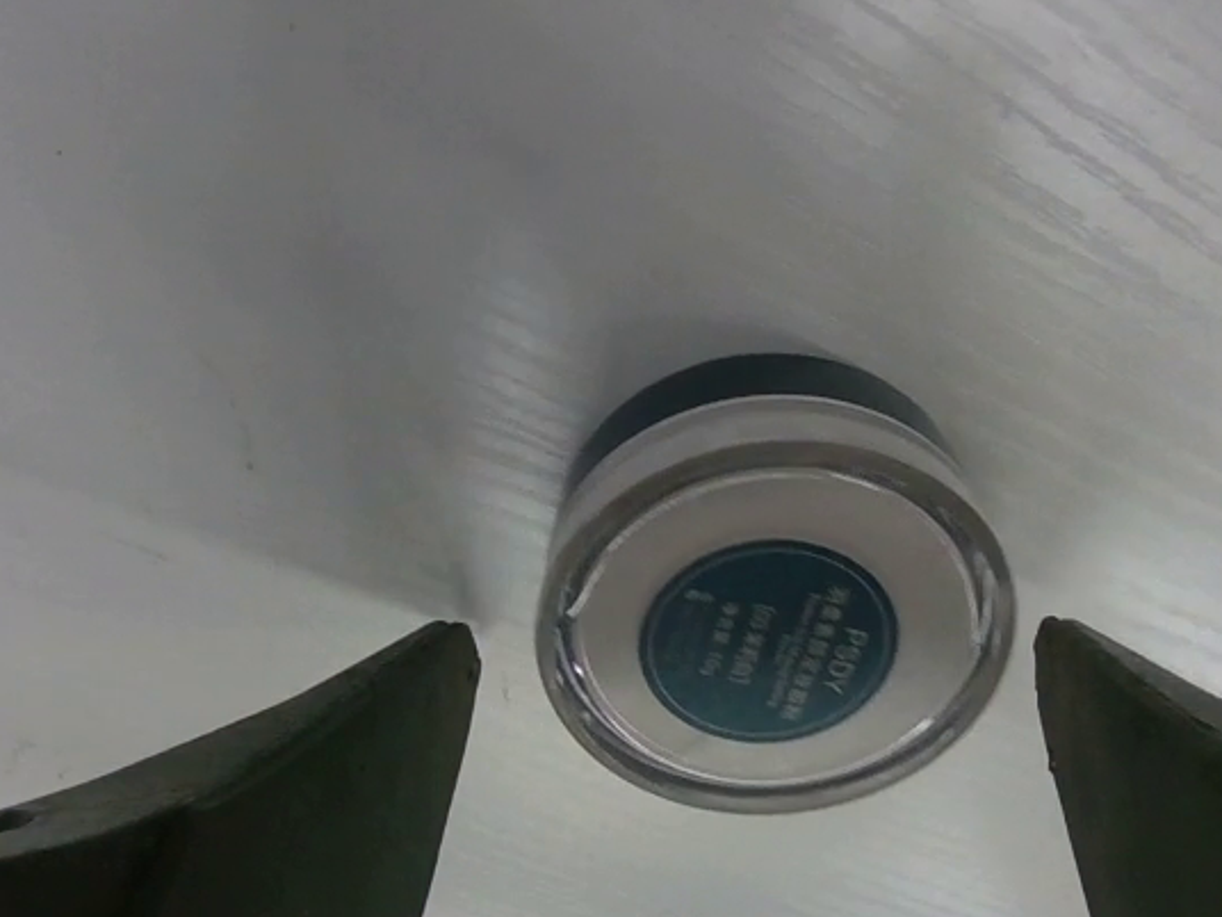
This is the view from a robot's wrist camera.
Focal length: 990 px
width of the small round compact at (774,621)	6.2 centimetres
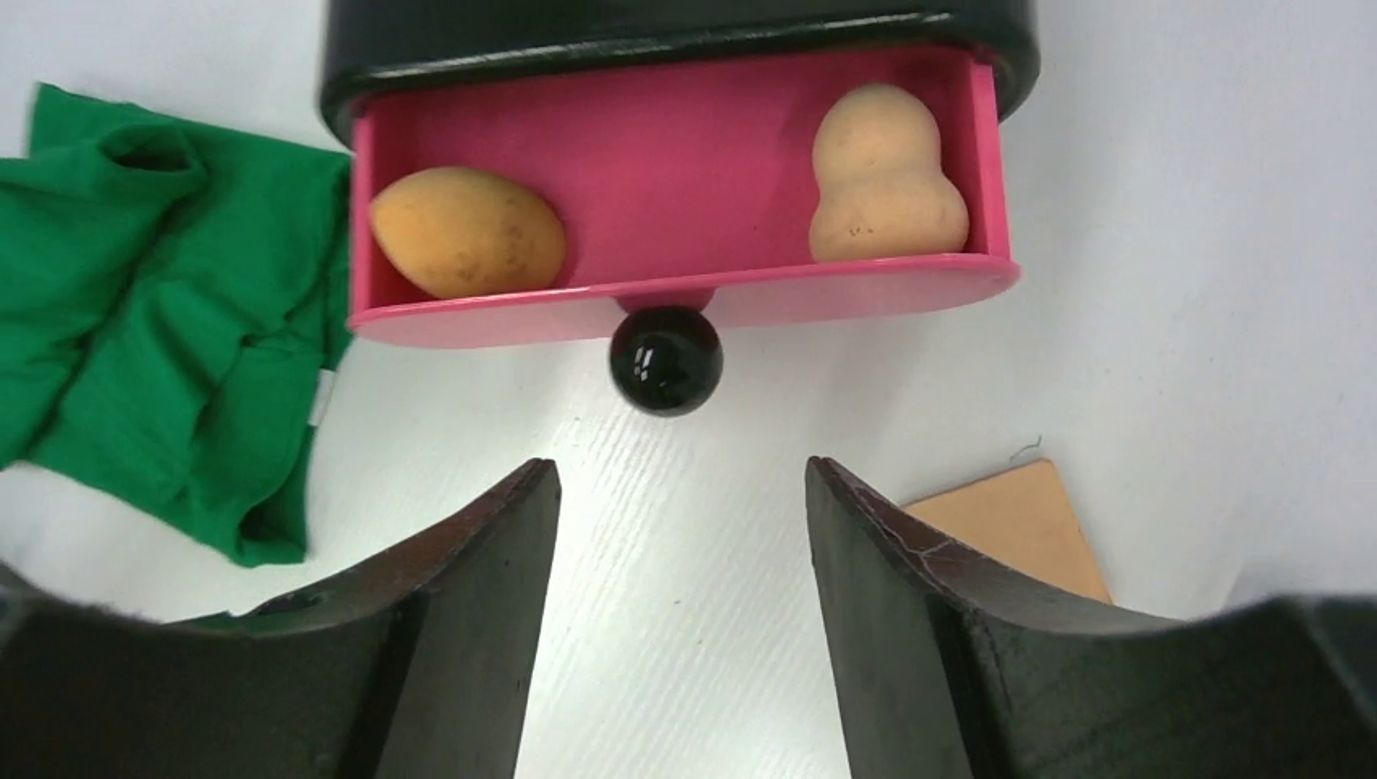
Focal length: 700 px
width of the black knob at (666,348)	2.7 centimetres
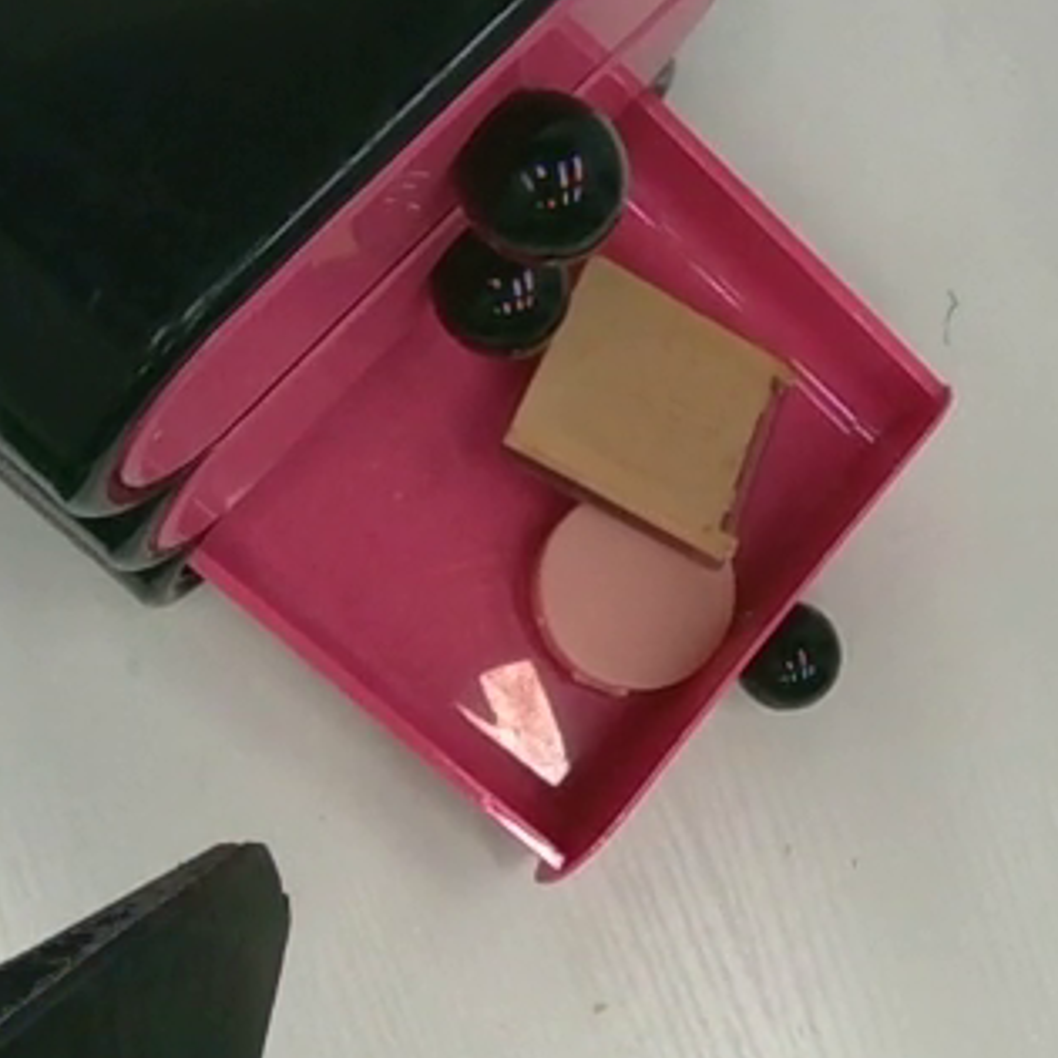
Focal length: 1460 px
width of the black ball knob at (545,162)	2.9 centimetres
